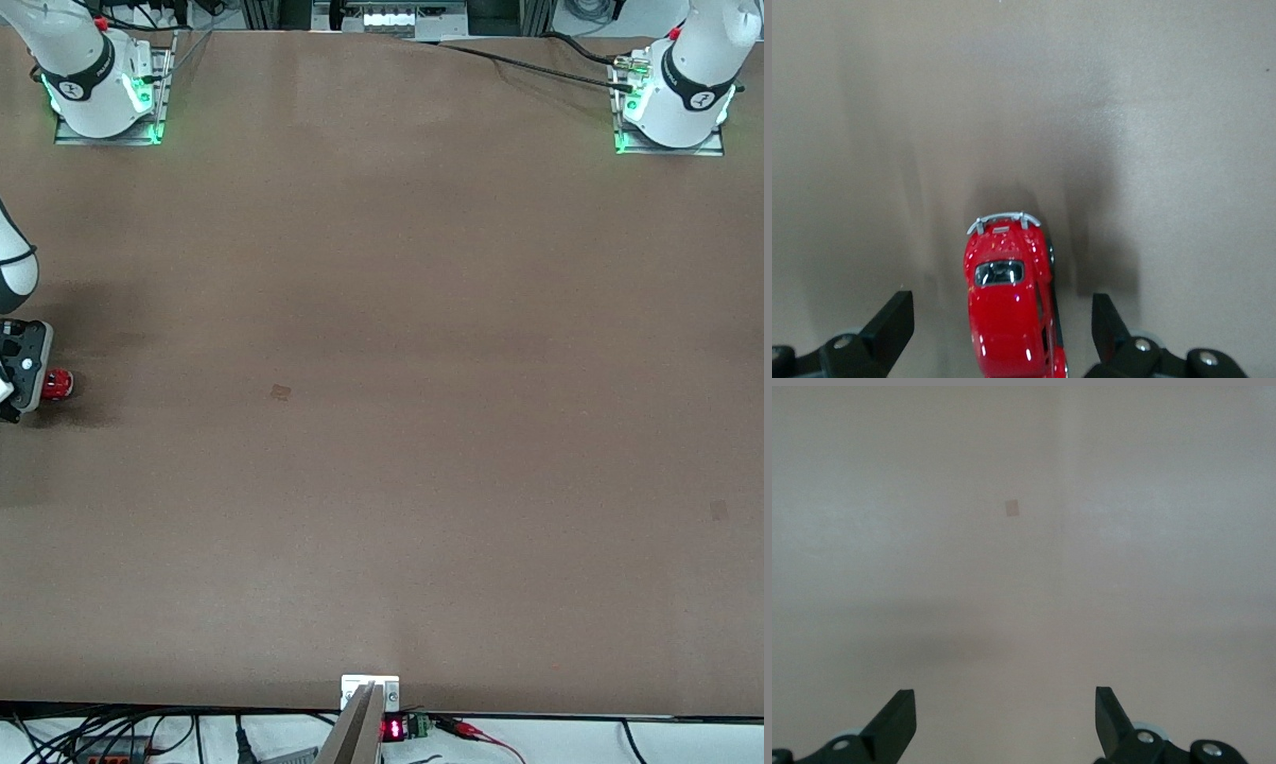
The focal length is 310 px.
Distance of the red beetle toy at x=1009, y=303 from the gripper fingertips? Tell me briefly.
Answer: 2.9 centimetres from the fingertips.
